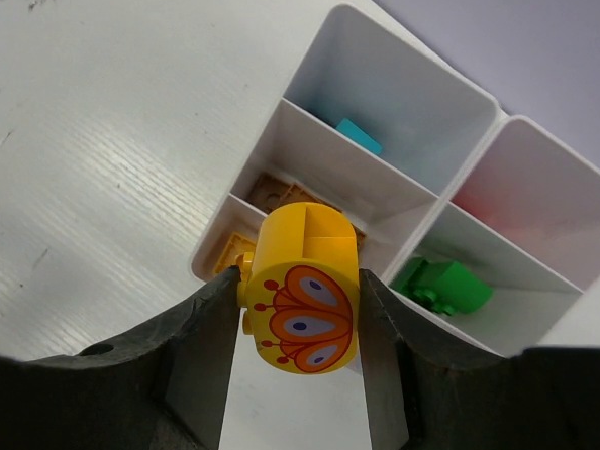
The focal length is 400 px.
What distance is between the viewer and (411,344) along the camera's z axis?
77 mm

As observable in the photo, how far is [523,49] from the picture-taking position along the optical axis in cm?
28.4

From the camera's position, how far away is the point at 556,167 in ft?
0.664

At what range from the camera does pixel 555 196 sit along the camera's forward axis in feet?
0.735

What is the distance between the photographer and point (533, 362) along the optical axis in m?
0.033

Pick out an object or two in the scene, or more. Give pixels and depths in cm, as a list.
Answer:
- orange butterfly [304, 262]: 12.1 cm

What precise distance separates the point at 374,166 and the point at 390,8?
0.198 metres

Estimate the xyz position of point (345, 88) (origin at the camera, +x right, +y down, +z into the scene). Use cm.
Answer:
(2.8, -8.3, 24.2)

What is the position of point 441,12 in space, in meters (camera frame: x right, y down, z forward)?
(0.109, -0.164, 0.302)

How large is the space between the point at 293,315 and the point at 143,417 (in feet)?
0.242

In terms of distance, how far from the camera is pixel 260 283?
0.419 feet

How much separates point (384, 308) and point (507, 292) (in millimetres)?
199

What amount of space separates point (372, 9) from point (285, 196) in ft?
0.600

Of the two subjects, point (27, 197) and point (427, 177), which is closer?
point (427, 177)

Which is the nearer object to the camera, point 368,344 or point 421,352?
point 421,352

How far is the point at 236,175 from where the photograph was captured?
7.94 inches

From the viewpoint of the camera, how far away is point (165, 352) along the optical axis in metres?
0.076

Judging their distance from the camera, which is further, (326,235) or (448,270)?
(448,270)
